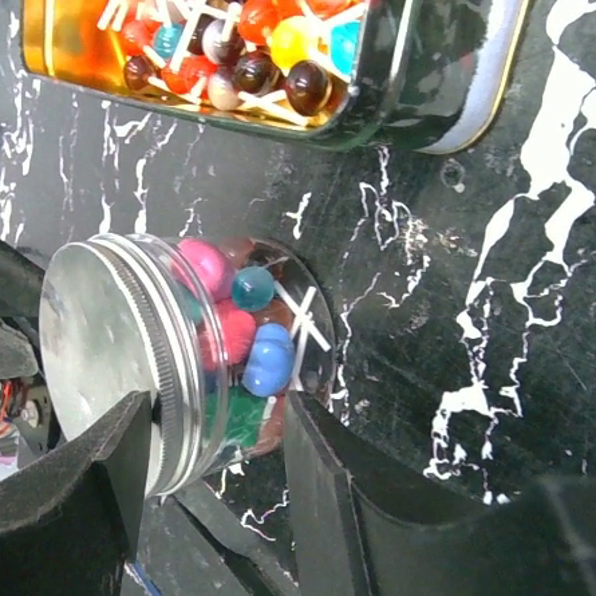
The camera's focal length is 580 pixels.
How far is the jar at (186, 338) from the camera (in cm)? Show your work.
Actual size ≈ 7.4 cm
Edge pixels: (186, 239), (186, 484)
Apparent size = 484 - 239 = 245 px
Depth = focal length * actual size / apparent size = 580 * 7.4 / 245 = 17.5 cm
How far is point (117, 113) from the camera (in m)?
0.28
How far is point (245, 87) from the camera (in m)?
0.19
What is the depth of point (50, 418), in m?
0.39
